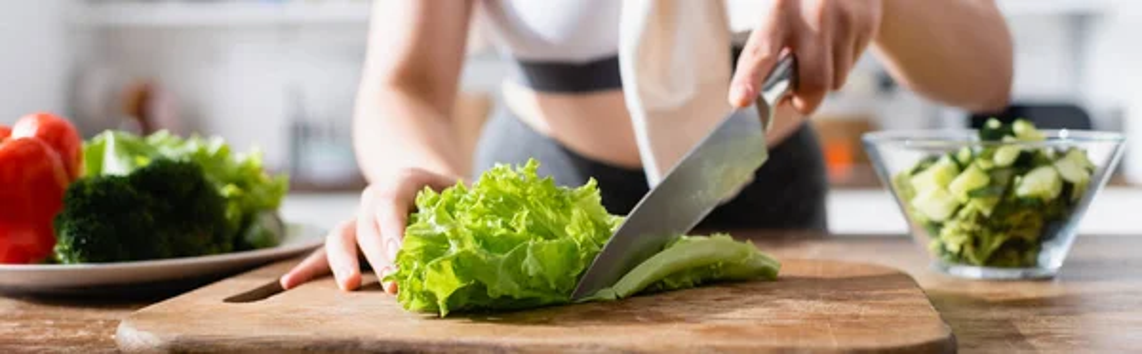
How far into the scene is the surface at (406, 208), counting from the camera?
1.32 m
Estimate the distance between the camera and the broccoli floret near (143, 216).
1.36 m
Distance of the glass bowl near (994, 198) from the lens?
1.37 m
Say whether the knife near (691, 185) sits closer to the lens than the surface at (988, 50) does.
Yes
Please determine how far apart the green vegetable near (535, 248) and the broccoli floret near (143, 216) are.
0.34 m
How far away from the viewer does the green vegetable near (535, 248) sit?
1.19 m
